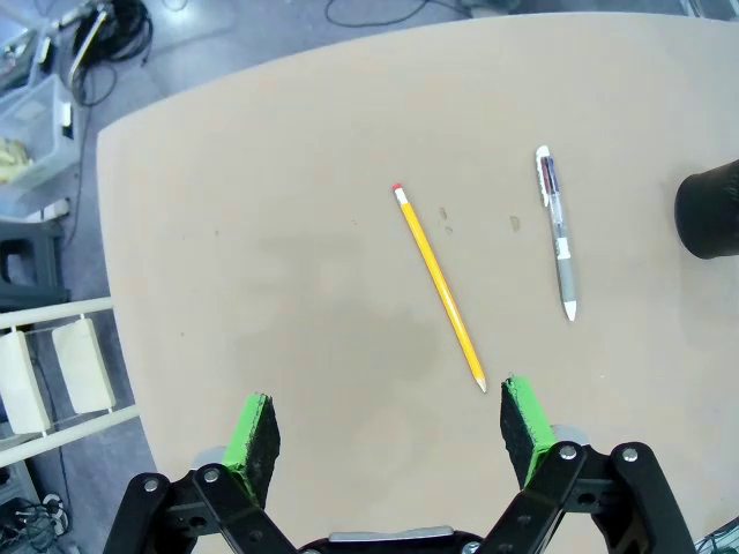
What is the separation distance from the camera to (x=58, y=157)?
1267mm

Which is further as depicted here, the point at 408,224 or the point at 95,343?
the point at 95,343

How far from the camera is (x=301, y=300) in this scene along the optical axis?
33.8cm

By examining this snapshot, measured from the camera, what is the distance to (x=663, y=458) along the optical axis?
1.017 feet

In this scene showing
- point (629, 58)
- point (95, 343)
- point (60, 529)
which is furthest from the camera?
point (60, 529)

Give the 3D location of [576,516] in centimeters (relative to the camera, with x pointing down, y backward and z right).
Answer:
(22.2, -31.9, 19.7)

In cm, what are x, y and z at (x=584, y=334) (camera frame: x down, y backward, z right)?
(4.3, -31.7, 18.1)

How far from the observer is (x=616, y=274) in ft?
1.028

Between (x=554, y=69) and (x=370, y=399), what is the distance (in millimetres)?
330

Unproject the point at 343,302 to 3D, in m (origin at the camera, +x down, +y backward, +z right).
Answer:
(0.017, -0.335, -0.020)

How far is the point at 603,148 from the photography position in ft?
1.022

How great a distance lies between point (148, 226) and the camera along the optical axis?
1.149ft

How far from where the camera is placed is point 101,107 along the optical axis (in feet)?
4.407

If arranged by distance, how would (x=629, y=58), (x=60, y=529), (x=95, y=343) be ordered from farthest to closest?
(x=60, y=529) → (x=95, y=343) → (x=629, y=58)

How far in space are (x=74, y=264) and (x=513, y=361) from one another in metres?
1.655

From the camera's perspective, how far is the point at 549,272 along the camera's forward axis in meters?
0.319

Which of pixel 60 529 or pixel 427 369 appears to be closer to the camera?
pixel 427 369

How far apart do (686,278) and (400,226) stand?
270 millimetres

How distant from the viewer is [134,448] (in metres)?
1.339

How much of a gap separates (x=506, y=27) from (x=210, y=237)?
1.068ft

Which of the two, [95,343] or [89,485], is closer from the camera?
[95,343]

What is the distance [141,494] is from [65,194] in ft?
5.877

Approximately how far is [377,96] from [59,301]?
1585mm
